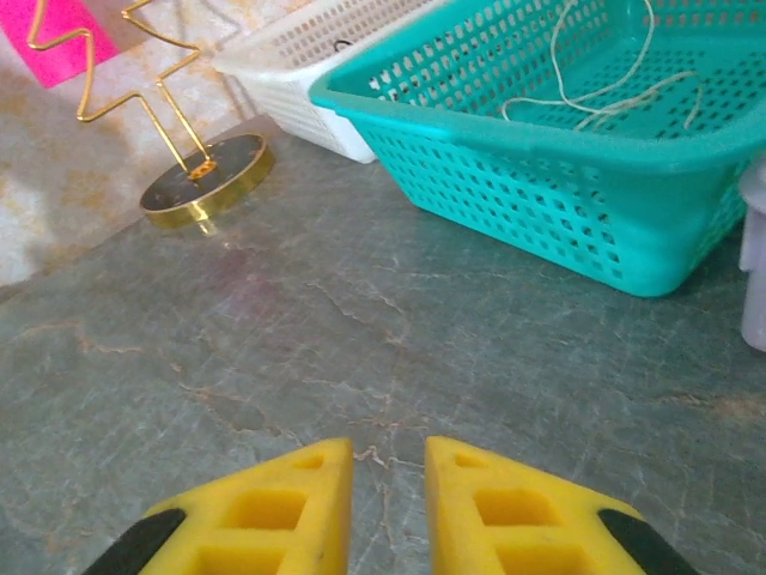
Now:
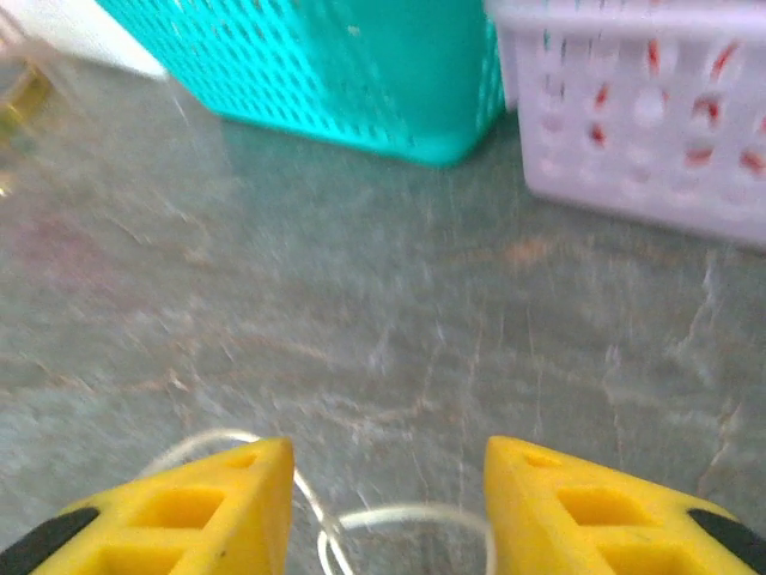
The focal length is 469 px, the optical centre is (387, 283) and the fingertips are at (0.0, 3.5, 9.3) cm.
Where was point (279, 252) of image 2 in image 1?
[475, 354]
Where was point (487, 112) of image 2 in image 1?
[702, 254]
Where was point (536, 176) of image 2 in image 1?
[754, 336]
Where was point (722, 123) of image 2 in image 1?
out of view
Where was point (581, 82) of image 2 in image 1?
out of view
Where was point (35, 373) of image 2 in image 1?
[257, 418]
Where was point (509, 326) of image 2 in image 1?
[720, 489]
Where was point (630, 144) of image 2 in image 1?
out of view
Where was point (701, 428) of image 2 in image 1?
out of view
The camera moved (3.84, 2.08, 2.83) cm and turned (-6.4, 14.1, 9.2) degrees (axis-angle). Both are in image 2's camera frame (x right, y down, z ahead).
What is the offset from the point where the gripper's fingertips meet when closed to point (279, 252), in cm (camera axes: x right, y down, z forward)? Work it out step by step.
Match in image 1: (475, 354)
Lens distortion: small
With the camera's turn undone = (475, 354) rotated by (6.4, -14.1, -9.2) degrees = (364, 295)
Disparity in x = 364 − 279 = 85 px
Pixels from centre = 364 − 387 = -23 px
Depth = (focal length × move right − pixels from centre × move ahead) ÷ disparity = (469 × 3.84 − (-23) × 2.83) ÷ 85 = (1800.96 − (-65.09)) ÷ 85 = 1866.05 ÷ 85 = 22.0 cm
Right of the camera = (x − centre x) × depth ÷ focal length = (279 − 387) × 22.0 ÷ 469 = -5.1 cm
Down from the camera = (y − centre y) × depth ÷ focal length = (252 − 283) × 22.0 ÷ 469 = -1.5 cm
Offset = (right, down, depth) − fingertips = (-5.1, -1.5, 22.0) − (0.0, 3.5, 9.3) = (-5.1, -5.0, 12.7) cm
Is that point where the fingertips would close? no
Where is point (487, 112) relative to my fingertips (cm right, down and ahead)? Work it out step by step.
Match in image 1: (702, 254)
Lens distortion: small
With the camera's turn undone = (702, 254) rotated by (6.4, -14.1, -9.2) degrees = (548, 171)
Disparity in x = 548 − 487 = 61 px
Pixels from centre = 548 − 387 = 161 px
Depth = (focal length × move right − pixels from centre × move ahead) ÷ disparity = (469 × 3.84 − 161 × 2.83) ÷ 61 = (1800.96 − 455.63) ÷ 61 = 1345.33 ÷ 61 = 22.1 cm
Right of the camera = (x − centre x) × depth ÷ focal length = (487 − 387) × 22.1 ÷ 469 = 4.7 cm
Down from the camera = (y − centre y) × depth ÷ focal length = (112 − 283) × 22.1 ÷ 469 = -8.1 cm
Offset = (right, down, depth) − fingertips = (4.7, -8.1, 22.1) − (0.0, 3.5, 9.3) = (4.7, -11.6, 12.8) cm
Is that point where the fingertips would close? no
